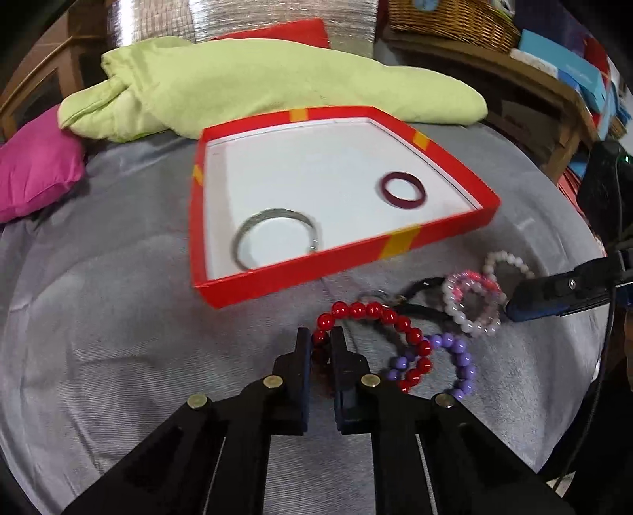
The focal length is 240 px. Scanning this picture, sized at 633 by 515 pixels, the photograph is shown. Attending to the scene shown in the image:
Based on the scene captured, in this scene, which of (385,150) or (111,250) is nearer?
(111,250)

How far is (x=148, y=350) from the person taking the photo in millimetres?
126

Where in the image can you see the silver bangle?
[275,237]

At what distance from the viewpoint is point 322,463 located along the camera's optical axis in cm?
9.7

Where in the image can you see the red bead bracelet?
(380,317)

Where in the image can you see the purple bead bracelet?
[455,357]

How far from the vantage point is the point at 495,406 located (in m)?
0.107

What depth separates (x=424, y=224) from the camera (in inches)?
6.08

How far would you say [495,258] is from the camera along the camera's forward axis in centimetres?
16.8

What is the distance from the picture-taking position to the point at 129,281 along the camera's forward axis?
0.516ft

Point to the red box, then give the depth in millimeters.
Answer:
[336, 265], 157 millimeters

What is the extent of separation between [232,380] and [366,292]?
100mm

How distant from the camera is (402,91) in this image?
0.325 meters

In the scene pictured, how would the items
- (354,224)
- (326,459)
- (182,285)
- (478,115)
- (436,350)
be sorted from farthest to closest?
(478,115), (354,224), (182,285), (436,350), (326,459)

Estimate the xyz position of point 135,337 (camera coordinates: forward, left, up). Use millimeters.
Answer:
(130, 125, -45)

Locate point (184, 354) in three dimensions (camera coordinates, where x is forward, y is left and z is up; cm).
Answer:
(12.8, 8.0, -5.0)

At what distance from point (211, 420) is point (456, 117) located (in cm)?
59.0

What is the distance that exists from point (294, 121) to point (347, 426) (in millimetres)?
361

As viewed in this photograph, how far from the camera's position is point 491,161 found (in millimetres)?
309

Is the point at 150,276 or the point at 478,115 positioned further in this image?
the point at 478,115

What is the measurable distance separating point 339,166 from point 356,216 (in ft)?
0.259
